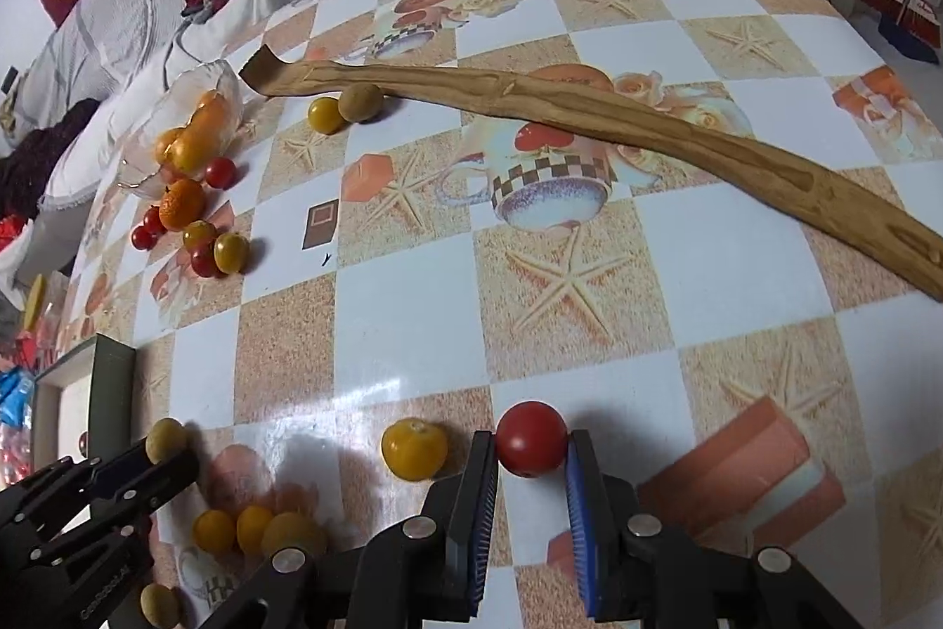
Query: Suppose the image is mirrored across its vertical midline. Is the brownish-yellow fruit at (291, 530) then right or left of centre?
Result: Right
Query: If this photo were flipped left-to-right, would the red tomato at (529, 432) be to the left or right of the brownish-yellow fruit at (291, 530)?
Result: Left
